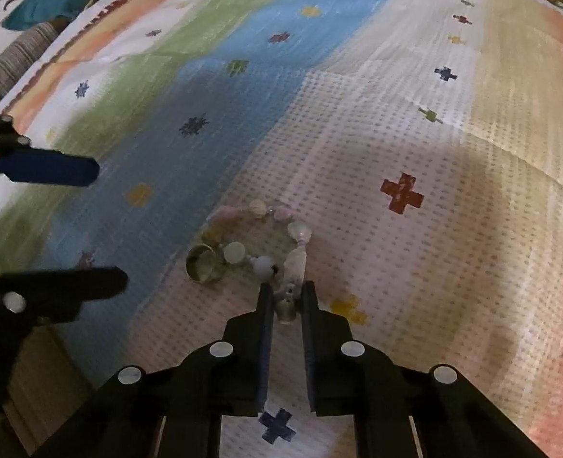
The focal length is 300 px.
Input: Is the spot at [94, 113] less than 400 millimeters away from where the picture was taken?
Output: yep
Input: Which is the far one, the spot at [269, 154] or the spot at [439, 217]? Answer in a sentence.
Output: For the spot at [269, 154] versus the spot at [439, 217], the deeper object is the spot at [269, 154].
Input: What's the 3D distance the spot at [94, 113] to the spot at [192, 307] (mm)? A rough figure will do. Answer in a sentence.
Output: The vector from the spot at [94, 113] to the spot at [192, 307] has a length of 218 millimeters.
Input: Along the viewing direction, how far away is the spot at [147, 244] (mm)? A rough figure will do. Tell me briefly.
Output: The scene depth at the spot at [147, 244] is 154 millimeters.
Input: When you look at this picture and think about how far things are from the camera, which would you say is nearer, the spot at [192, 307] or the spot at [362, 63]? Answer in a sentence.
Output: Comparing the spot at [192, 307] and the spot at [362, 63], the smaller distance from the camera belongs to the spot at [192, 307].
Input: Judging from the image, how far is the spot at [147, 244] from the spot at [439, 217] (mm)? A rough figure will do. Reply in plain English.
Output: Straight-line distance, the spot at [147, 244] to the spot at [439, 217]: 151 millimeters.
Input: Given 40 millimeters, is the spot at [535, 280] nearer the camera than that?
Output: nope
